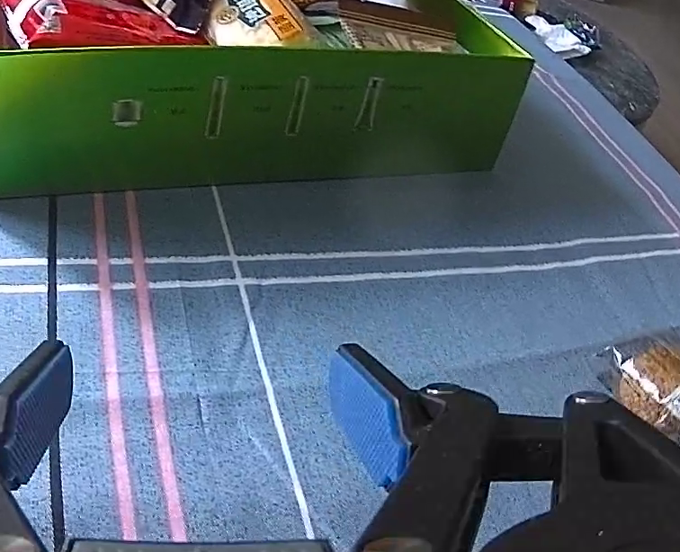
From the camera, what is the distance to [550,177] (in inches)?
14.34

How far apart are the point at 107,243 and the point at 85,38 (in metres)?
0.085

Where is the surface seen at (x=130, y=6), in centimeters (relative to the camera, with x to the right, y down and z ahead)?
(-9.4, -12.5, 28.4)

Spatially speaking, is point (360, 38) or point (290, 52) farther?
point (360, 38)

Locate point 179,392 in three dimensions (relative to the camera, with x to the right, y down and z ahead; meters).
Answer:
(-0.049, 0.037, 0.206)

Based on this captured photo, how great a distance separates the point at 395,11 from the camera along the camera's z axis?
1.098 feet

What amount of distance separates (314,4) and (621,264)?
20.5 centimetres

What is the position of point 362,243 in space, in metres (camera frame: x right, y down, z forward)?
(0.009, -0.014, 0.282)

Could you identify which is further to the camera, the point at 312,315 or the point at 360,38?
the point at 360,38

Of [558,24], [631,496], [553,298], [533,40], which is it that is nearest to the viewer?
[631,496]

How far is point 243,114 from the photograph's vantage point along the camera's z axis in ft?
0.868

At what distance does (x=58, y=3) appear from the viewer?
0.250 m

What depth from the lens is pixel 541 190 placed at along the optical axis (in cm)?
35.1

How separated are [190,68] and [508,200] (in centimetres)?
17.5

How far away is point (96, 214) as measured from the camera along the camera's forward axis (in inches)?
9.97

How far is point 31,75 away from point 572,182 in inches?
11.29

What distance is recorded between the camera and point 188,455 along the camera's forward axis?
0.191 meters

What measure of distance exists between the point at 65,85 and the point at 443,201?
0.180 meters

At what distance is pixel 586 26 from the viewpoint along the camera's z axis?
1155 mm

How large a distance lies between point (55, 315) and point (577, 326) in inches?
8.19

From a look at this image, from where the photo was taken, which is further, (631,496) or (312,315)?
(312,315)

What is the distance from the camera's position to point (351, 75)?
0.892 ft

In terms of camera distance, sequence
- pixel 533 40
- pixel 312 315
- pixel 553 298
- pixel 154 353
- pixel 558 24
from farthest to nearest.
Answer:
pixel 558 24 > pixel 533 40 > pixel 553 298 > pixel 312 315 > pixel 154 353
